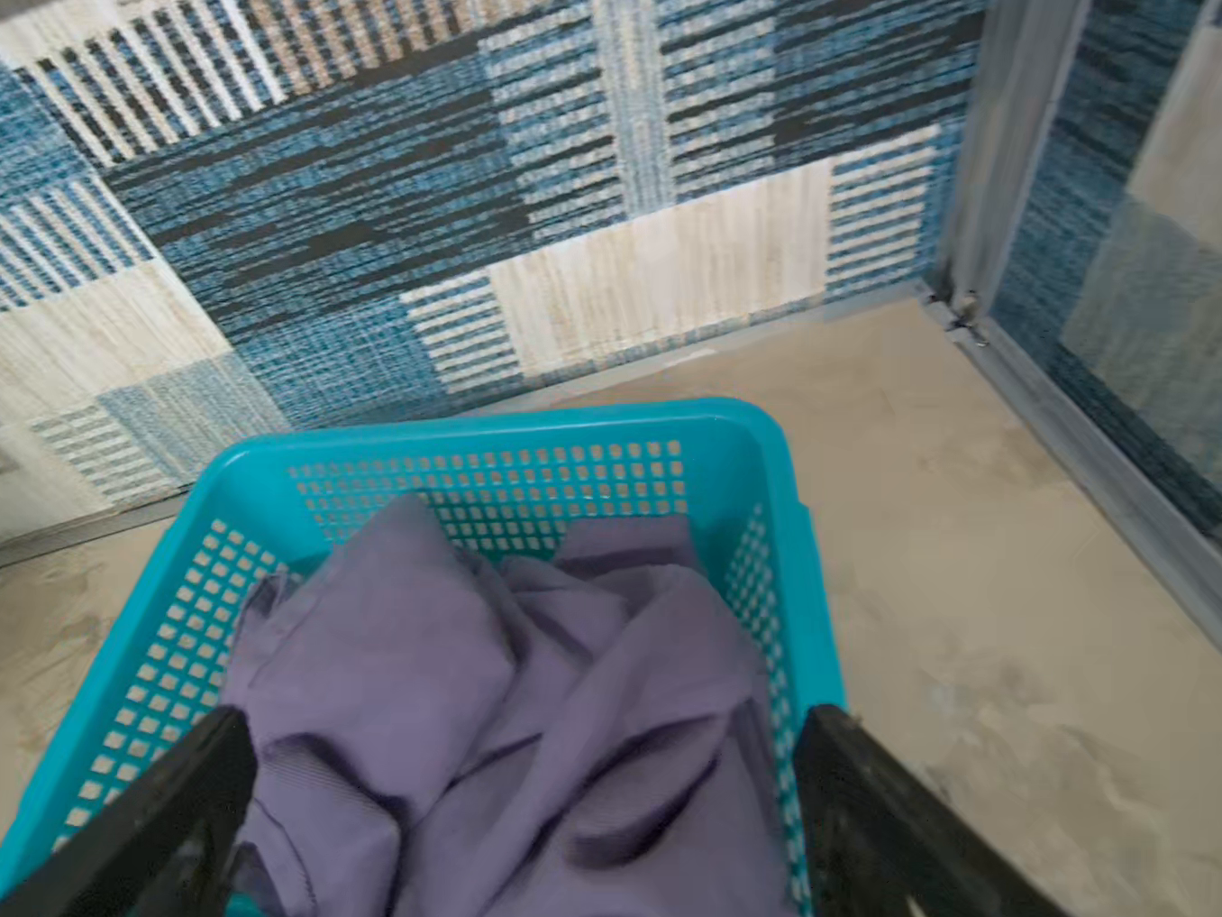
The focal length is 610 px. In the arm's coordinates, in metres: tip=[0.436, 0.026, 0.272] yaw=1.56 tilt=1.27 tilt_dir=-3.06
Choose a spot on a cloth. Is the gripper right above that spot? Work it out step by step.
Cloth: at (514, 725)
Where the gripper would land: (642, 896)
Offset right in the picture: about -0.058 m
Offset up in the picture: about 0.069 m
Picture right, in the arm's axes = (cos(yaw), sin(yaw)) = (cos(1.56), sin(1.56)) = (0.011, 1.000)
Picture up, in the arm's axes = (-sin(yaw), cos(yaw)) = (-1.000, 0.011)
Move = offset right * picture right + offset up * picture up = -0.058 * (0.011, 1.000) + 0.069 * (-1.000, 0.011) = (-0.070, -0.057) m
Goal = tip + move = (0.436, 0.026) + (-0.070, -0.057) = (0.366, -0.031) m
Length of the move = sqrt((-0.070)^2 + (-0.057)^2) = 0.090 m
Lined up (within 0.02 m)? 0.090 >= 0.02, so no
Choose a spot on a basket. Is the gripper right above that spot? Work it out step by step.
Basket: at (508, 477)
Where the gripper would land: (642, 896)
Offset right in the picture: about -0.059 m
Offset up in the picture: about 0.199 m
Picture right, in the arm's axes = (cos(yaw), sin(yaw)) = (cos(1.56), sin(1.56)) = (0.011, 1.000)
Picture up, in the arm's axes = (-sin(yaw), cos(yaw)) = (-1.000, 0.011)
Move = offset right * picture right + offset up * picture up = -0.059 * (0.011, 1.000) + 0.199 * (-1.000, 0.011) = (-0.200, -0.057) m
Goal = tip + move = (0.436, 0.026) + (-0.200, -0.057) = (0.236, -0.031) m
Length of the move = sqrt((-0.200)^2 + (-0.057)^2) = 0.208 m
Lined up (within 0.02 m)? 0.208 >= 0.02, so no
